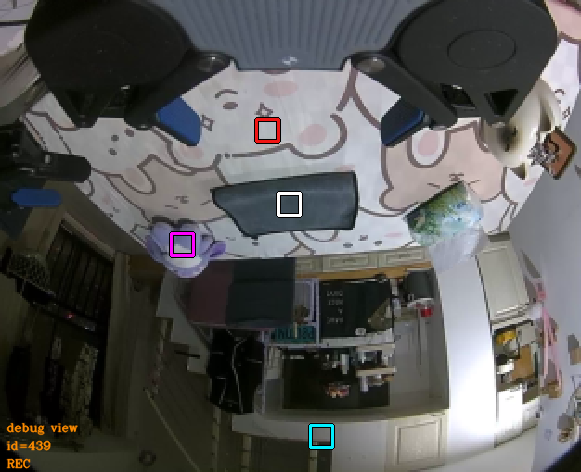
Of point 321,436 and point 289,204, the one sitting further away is point 321,436.
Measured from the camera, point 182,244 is 67 centimeters away.
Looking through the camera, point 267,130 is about 44 centimeters away.
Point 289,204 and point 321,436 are 191 centimeters apart.
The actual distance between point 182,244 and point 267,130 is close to 40 centimeters.
